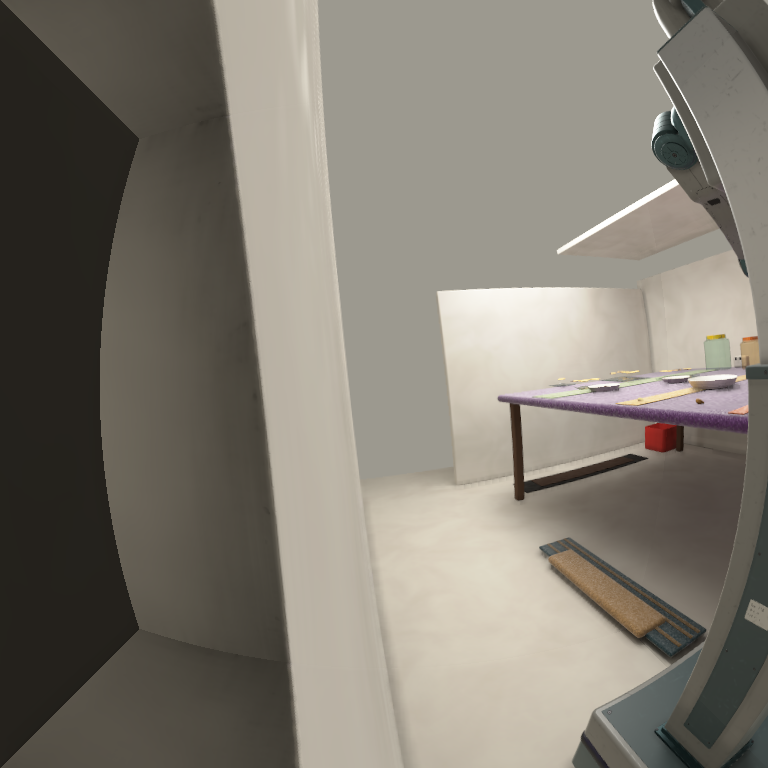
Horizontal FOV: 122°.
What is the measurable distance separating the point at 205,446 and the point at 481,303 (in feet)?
9.643

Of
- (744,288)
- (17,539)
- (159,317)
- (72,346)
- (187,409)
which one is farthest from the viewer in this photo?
(744,288)

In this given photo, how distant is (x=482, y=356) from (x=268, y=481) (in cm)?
276.7

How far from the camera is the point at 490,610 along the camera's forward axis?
1189mm

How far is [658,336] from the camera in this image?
2.926 metres

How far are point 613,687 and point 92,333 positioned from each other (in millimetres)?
1282

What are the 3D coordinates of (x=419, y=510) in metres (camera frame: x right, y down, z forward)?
(0.249, 0.888, 2.428)

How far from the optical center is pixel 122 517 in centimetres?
8.4

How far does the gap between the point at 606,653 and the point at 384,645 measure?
0.772 m

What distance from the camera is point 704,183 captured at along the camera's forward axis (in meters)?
0.462

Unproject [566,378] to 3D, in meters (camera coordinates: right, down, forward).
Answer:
(1.632, -0.049, 2.957)

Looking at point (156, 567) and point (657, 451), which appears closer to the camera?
point (156, 567)

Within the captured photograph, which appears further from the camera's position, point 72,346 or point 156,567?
point 156,567

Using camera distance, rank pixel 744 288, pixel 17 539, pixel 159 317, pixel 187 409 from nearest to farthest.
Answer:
pixel 17 539 → pixel 159 317 → pixel 187 409 → pixel 744 288

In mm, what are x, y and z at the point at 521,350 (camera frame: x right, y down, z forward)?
(1165, -284, 2910)

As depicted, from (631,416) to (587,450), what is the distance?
7.235 feet

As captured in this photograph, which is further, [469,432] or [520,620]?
[469,432]

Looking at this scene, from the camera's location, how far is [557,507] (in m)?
2.064

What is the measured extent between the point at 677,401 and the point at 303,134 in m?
1.464

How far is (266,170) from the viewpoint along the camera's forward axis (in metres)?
0.023

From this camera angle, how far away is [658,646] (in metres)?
0.684

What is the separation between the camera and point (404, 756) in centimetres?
56.5

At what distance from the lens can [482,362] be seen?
9.436ft
